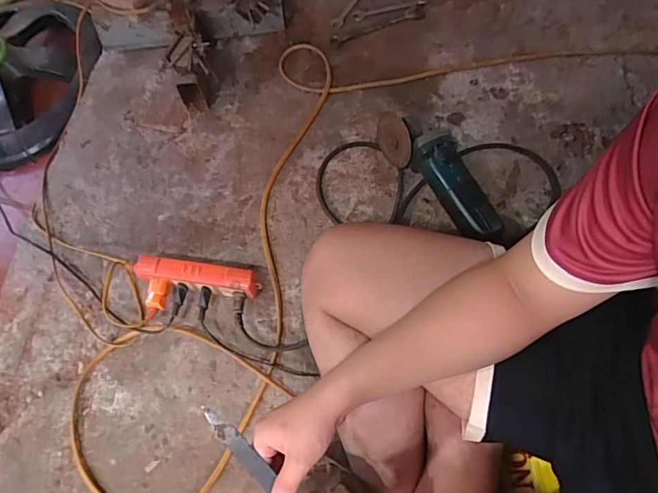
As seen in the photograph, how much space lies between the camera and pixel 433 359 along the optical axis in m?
0.455

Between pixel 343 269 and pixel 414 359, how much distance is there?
0.146 meters

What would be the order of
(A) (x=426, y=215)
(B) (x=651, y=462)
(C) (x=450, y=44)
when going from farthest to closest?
(C) (x=450, y=44), (A) (x=426, y=215), (B) (x=651, y=462)

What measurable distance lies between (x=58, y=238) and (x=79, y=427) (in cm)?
32.3

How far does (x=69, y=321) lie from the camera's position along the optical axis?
73.8cm

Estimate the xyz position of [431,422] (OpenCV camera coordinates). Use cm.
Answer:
(12.9, 22.2, 57.1)

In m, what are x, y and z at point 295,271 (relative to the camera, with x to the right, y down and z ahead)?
(-0.057, 0.043, 0.759)

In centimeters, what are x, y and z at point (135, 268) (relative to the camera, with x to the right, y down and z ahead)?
(-30.6, 3.6, 70.5)

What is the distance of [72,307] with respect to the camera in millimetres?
743

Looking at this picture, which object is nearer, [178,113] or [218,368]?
[218,368]

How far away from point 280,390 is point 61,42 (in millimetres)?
897

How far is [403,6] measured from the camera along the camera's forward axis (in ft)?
2.924

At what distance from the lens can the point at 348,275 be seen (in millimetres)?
547

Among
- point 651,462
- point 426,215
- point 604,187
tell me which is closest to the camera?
point 604,187

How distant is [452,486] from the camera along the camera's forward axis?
52.4 centimetres

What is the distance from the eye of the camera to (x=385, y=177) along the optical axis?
2.640 ft

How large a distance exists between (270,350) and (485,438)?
327 millimetres

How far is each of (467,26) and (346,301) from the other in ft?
2.078

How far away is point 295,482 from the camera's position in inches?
16.94

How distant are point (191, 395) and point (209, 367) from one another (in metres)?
0.049

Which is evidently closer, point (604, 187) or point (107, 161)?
point (604, 187)

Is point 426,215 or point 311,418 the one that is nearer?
point 311,418

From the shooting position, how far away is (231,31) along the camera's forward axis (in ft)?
2.844
